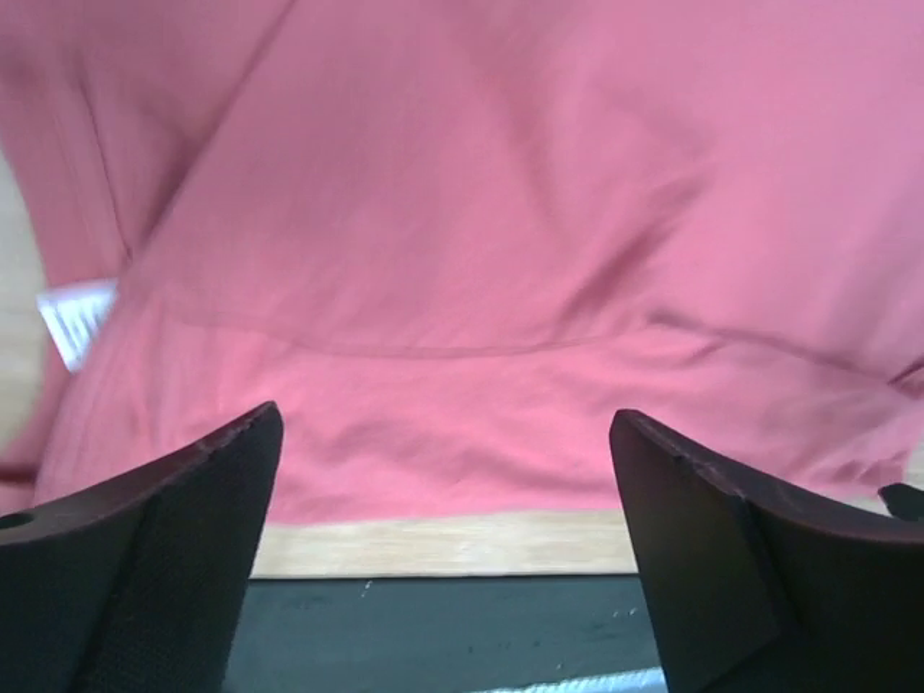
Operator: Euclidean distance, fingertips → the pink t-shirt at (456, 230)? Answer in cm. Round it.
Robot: 12 cm
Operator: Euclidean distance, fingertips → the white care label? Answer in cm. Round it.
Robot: 15 cm
